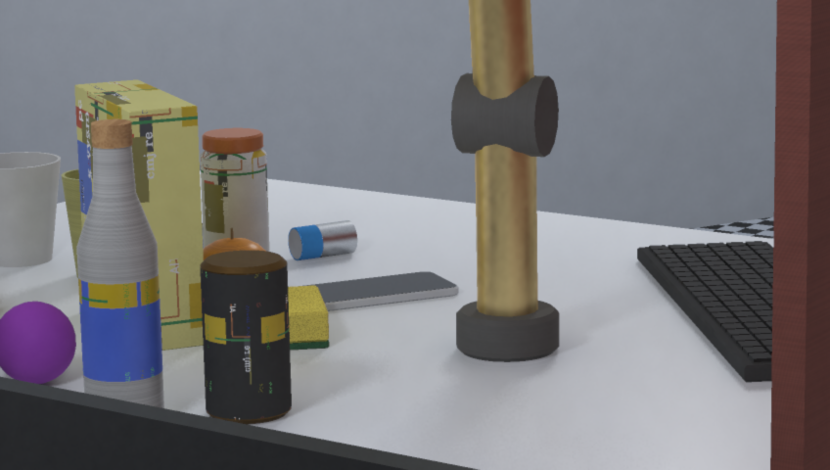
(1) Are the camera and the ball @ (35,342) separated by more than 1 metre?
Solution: Yes
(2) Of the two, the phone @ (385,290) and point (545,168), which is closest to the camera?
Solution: Of the phone @ (385,290) and point (545,168), the lower depth value goes to the phone @ (385,290).
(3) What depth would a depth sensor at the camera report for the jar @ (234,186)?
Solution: The jar @ (234,186) lies at roughly 2.14 metres from the camera.
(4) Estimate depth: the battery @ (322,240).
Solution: From where the picture was taken, the battery @ (322,240) is about 2.30 metres away.
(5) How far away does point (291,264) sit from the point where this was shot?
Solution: Seen from the camera, point (291,264) lies at a depth of 2.29 metres.
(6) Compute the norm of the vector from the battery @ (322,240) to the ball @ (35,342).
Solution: Between the battery @ (322,240) and the ball @ (35,342), the distance is 0.50 metres.
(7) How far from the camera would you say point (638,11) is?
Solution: The camera sees point (638,11) at a depth of 5.35 metres.
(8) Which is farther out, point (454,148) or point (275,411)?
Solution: Depth comparison of point (454,148) and point (275,411): the farther is point (454,148).
